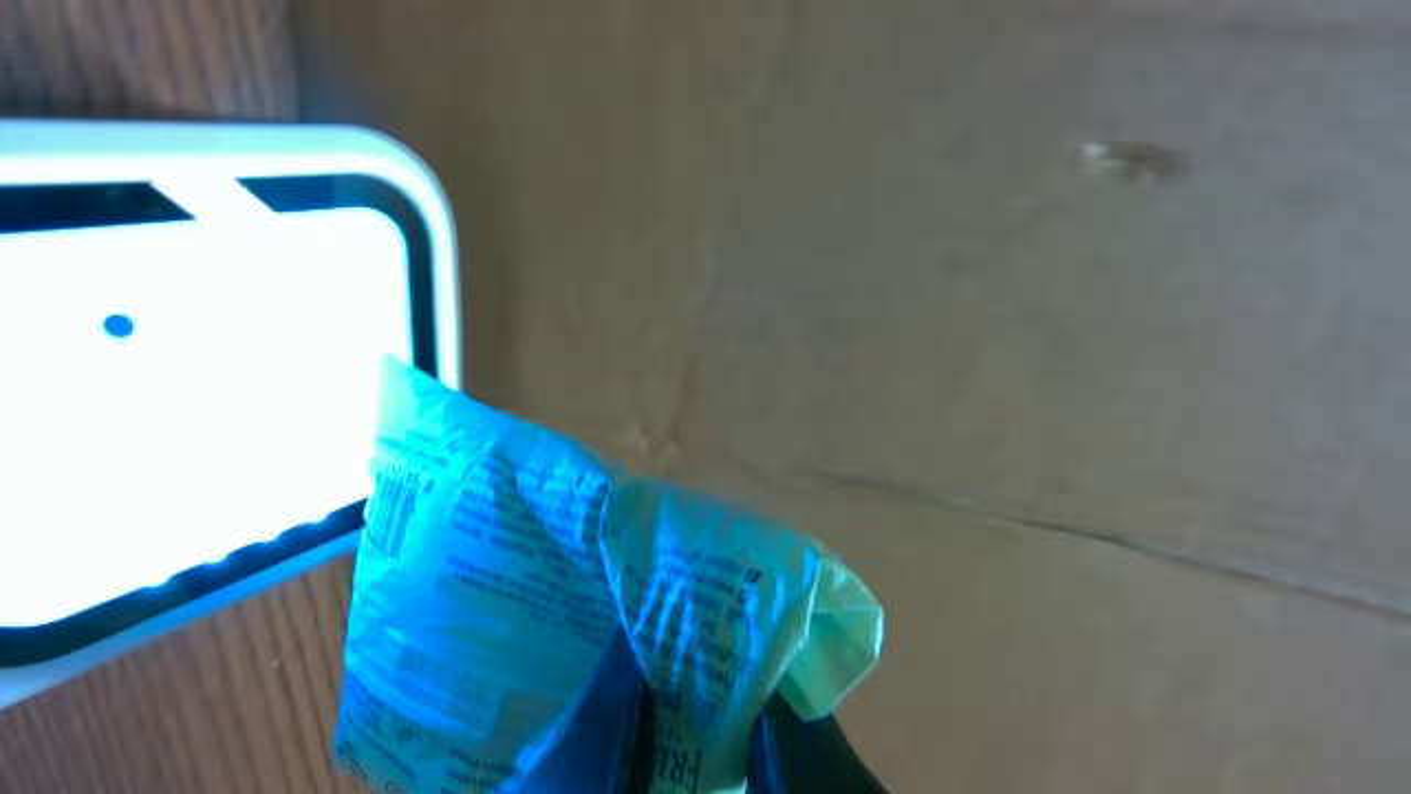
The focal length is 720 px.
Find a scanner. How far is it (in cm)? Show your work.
Location: (201, 376)
Edges: (230, 124), (230, 598)
Size in pixels = 598 - 124 = 474 px
Actual size ~ 8.4 cm
Depth = focal length * actual size / size in pixels = 720 * 8.4 / 474 = 12.8 cm
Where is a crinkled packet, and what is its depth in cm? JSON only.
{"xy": [554, 576], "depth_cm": 9.2}
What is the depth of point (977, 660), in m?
0.22
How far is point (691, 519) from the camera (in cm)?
8.4
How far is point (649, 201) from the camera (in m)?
0.20
